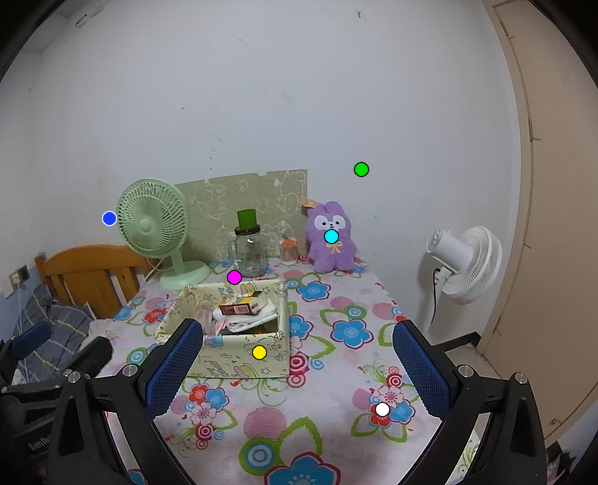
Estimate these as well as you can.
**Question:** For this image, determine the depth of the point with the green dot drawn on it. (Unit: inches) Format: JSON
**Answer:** {"result_in": 27.5}

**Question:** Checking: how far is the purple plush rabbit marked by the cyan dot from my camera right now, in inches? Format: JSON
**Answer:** {"result_in": 25.4}

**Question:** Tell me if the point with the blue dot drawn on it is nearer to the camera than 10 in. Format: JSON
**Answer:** {"result": false}

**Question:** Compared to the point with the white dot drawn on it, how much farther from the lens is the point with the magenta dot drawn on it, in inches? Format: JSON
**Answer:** {"result_in": 16.2}

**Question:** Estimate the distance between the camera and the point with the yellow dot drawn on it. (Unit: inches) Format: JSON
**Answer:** {"result_in": 11.6}

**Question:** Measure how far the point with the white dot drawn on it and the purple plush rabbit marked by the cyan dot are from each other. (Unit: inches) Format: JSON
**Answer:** {"result_in": 18.8}

